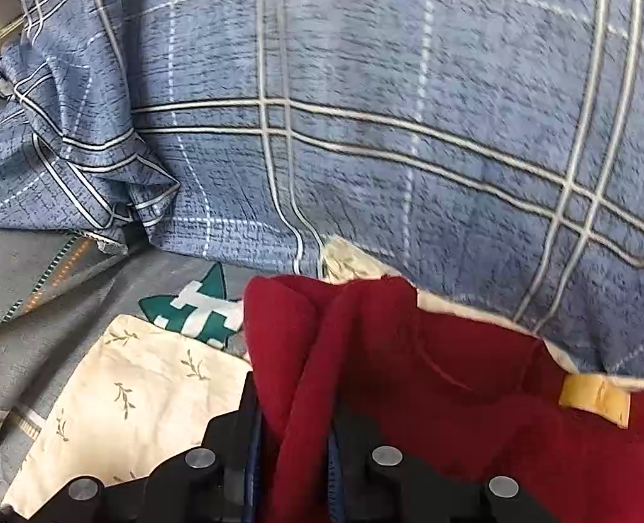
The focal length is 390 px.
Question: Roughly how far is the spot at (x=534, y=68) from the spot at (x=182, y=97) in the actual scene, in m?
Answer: 0.189 m

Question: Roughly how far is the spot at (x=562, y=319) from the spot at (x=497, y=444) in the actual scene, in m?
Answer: 0.079 m

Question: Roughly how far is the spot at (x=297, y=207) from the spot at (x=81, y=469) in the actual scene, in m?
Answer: 0.194 m

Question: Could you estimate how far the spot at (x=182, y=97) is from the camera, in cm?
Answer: 20.8 cm

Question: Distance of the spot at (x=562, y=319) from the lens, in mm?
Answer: 169 mm

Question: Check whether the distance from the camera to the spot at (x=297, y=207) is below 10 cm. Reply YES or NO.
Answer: NO

